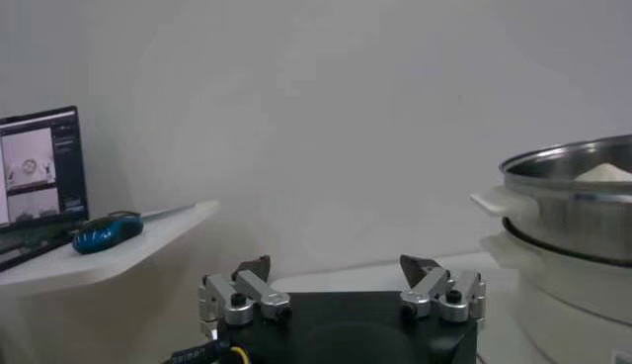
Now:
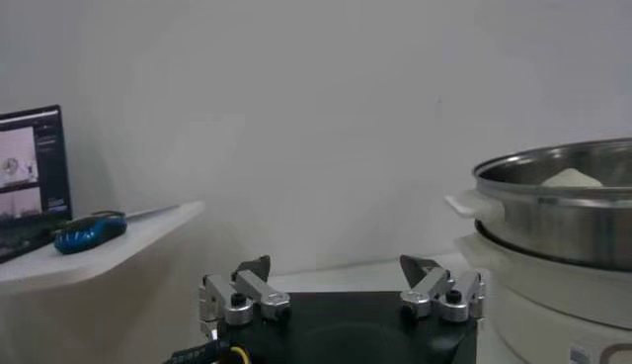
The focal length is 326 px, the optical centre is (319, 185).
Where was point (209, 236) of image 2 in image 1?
[224, 236]
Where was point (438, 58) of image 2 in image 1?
[457, 52]
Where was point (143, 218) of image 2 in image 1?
[159, 217]
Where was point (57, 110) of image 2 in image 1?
[74, 110]
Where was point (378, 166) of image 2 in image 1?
[395, 164]
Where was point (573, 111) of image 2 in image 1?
[601, 104]
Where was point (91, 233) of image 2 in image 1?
[108, 233]
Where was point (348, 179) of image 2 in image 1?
[364, 177]
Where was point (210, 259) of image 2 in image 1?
[225, 259]
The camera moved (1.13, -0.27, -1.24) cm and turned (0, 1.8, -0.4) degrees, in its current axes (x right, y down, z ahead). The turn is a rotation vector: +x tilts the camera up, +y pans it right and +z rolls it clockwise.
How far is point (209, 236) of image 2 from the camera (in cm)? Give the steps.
Same point in image 1: (224, 236)
Lens distortion: small
Without the rotation = (224, 236) rotated by (0, -1.8, 0.4) degrees = (212, 236)
Disparity in x = 212 - 209 = 3 px, too small to triangulate
Depth by eye ≈ 75.7 cm
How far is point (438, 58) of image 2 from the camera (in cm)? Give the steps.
Same point in image 1: (457, 52)
Lens distortion: small
Without the rotation = (457, 52) rotated by (0, -1.8, 0.4) degrees = (446, 55)
Disparity in x = 446 - 438 = 8 px, too small to triangulate
Depth by eye ≈ 64.9 cm
